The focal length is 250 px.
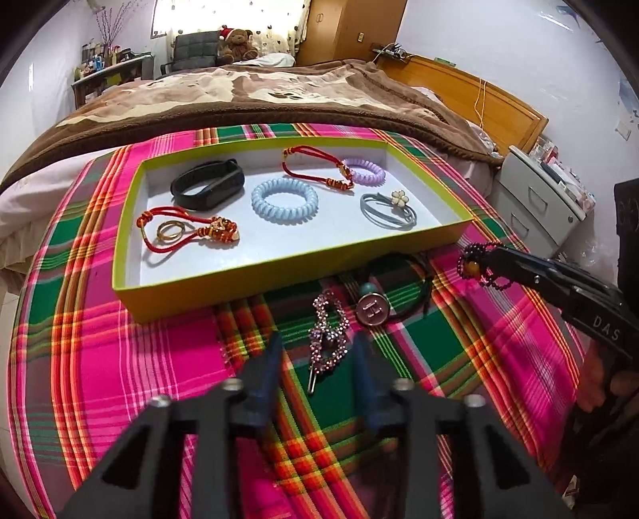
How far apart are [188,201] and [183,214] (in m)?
0.019

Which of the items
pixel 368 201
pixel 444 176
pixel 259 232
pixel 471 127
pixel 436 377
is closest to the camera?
pixel 436 377

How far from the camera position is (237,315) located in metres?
0.133

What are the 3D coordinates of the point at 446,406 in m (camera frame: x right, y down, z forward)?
(0.046, 0.046, 0.069)

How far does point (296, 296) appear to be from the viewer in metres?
0.148

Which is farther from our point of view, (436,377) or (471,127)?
(471,127)

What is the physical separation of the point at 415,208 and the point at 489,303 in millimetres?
123

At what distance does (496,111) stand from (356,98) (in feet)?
2.616

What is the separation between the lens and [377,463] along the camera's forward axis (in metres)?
0.095

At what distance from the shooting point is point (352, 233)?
0.190 metres

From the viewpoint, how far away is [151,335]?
113mm

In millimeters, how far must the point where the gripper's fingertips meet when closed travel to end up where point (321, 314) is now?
17

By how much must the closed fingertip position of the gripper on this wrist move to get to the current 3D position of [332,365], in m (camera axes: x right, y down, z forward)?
(0.009, 0.013, -0.006)

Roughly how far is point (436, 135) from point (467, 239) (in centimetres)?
53.3

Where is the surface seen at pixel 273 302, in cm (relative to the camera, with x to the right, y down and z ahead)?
(-2.5, 1.6, 14.3)

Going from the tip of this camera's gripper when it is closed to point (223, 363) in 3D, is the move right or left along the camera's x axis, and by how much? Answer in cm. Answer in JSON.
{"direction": "left", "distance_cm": 4.8}

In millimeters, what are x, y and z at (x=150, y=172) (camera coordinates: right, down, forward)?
(-152, -94, 174)

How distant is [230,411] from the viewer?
68mm

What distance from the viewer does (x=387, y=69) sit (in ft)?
4.499

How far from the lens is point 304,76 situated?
1034 millimetres

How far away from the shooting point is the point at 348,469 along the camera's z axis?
0.092m

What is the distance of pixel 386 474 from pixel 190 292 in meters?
0.138

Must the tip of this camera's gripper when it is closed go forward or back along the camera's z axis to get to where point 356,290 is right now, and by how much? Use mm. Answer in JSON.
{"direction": "forward", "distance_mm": 29}

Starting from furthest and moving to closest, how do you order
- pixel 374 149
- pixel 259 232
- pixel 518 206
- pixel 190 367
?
pixel 518 206, pixel 374 149, pixel 259 232, pixel 190 367

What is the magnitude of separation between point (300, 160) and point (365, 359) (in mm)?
216

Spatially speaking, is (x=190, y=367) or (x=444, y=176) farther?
(x=444, y=176)

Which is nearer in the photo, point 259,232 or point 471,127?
point 259,232
